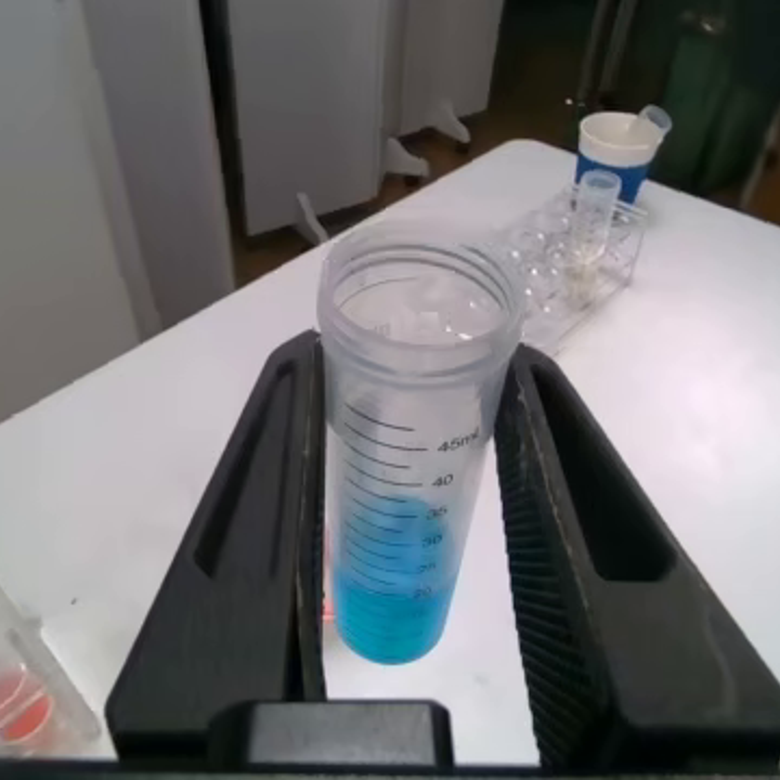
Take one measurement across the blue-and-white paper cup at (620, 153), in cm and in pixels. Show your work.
True span ≈ 6.9 cm
Endpoints: (580, 137), (648, 165)
Span in the image = √((648 - 580)² + (165 - 137)²) = 74 px
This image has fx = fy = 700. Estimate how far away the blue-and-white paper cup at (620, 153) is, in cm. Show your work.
Depth = focal length · true span / span in the image = 700 · 6.9 / 74 = 65.3 cm
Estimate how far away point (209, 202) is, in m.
1.303
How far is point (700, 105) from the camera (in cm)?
184.0
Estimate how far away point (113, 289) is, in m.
1.107
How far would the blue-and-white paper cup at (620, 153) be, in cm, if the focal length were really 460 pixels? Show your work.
Depth = focal length · true span / span in the image = 460 · 6.9 / 74 = 42.9 cm
